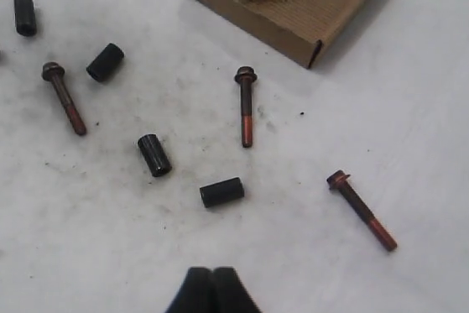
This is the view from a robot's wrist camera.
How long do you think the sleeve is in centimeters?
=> About 3.5cm.
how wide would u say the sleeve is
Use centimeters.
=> Looks like 1.7cm.
